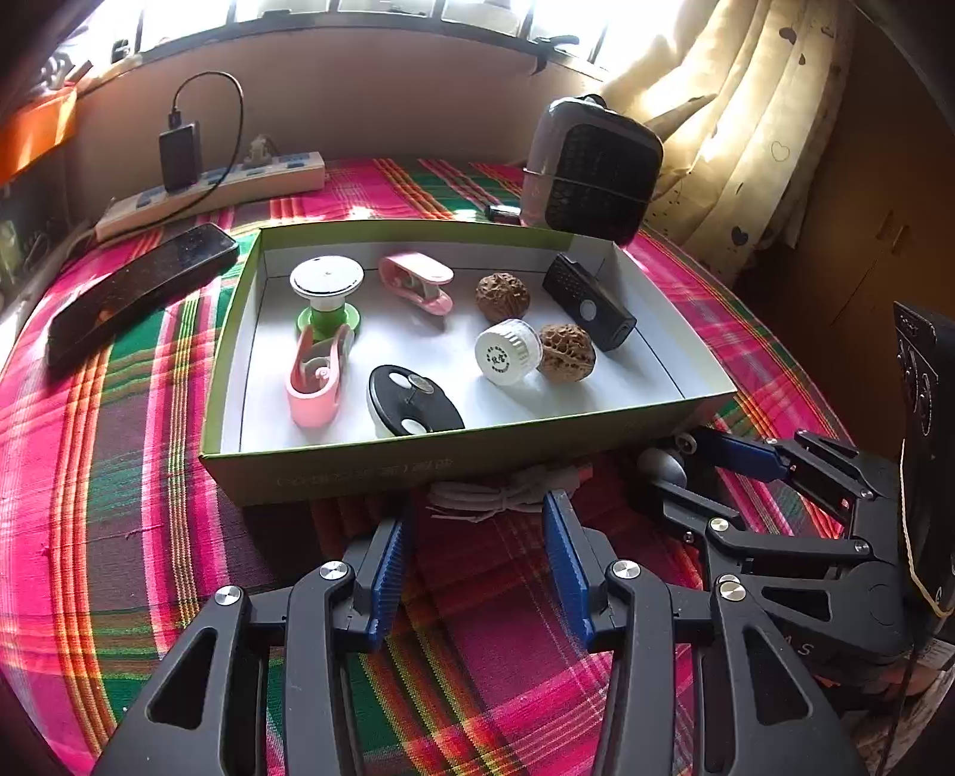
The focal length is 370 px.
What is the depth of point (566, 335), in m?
0.17
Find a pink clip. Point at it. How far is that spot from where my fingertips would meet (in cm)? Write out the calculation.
Where the fingertips would meet: pixel (476, 501), depth ≈ 13.1 cm
Pink clip: pixel (412, 276), depth ≈ 18.7 cm
Ahead = object depth - fingertip depth = 18.7 - 13.1 = 5.6 cm
Right of the fingertips ≈ -3.4 cm
Down from the fingertips ≈ -10.4 cm
Straight-line distance = √(ahead² + right² + down²) = √(5.6² + (-3.4)² + (-10.4)²) = 12.3 cm
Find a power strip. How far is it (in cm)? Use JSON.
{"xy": [293, 174], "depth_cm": 26.6}
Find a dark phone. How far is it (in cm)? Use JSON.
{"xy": [177, 268], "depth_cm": 16.7}
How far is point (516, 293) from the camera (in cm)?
18.9
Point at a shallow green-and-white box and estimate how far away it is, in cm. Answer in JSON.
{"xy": [661, 384], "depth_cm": 20.6}
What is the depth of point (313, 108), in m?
0.32
